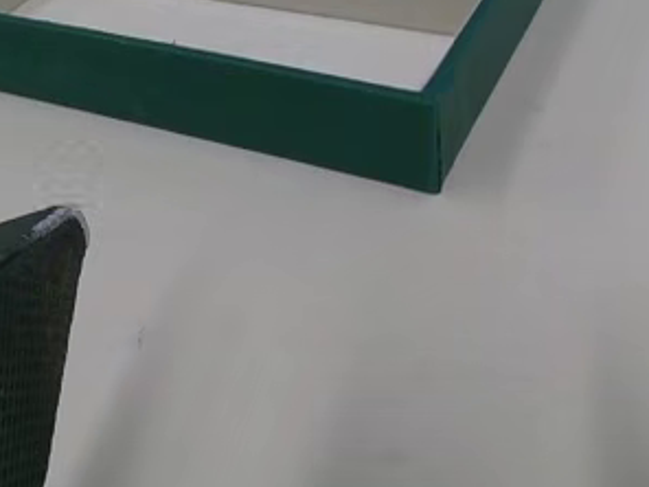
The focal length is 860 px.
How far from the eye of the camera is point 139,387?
15.1 centimetres

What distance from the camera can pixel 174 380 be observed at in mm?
151

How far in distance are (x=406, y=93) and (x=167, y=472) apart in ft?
0.262

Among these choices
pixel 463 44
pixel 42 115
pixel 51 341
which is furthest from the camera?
pixel 42 115

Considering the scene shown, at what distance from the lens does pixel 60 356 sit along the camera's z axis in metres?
0.095

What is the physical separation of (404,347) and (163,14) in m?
0.131

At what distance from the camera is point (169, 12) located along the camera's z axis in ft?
0.768

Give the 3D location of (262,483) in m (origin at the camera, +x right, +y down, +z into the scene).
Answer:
(-0.010, 0.037, 0.136)

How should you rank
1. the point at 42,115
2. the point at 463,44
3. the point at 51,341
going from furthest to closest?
the point at 42,115 → the point at 463,44 → the point at 51,341

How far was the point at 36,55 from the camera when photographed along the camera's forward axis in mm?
206

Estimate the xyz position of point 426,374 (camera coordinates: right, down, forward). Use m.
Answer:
(0.017, 0.022, 0.146)

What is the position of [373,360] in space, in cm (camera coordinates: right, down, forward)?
(0.8, 2.0, 14.9)

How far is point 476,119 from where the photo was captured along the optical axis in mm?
189

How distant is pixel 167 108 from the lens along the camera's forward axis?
196 millimetres

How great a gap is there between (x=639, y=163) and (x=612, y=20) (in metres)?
0.054

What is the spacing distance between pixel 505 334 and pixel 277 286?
0.043 metres

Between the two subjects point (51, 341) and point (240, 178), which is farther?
point (240, 178)

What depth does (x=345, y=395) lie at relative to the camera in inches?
5.70

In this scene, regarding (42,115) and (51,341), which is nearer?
(51,341)

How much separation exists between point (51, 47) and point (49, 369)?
13.2 centimetres

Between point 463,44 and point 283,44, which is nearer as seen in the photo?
point 463,44

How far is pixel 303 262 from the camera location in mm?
167
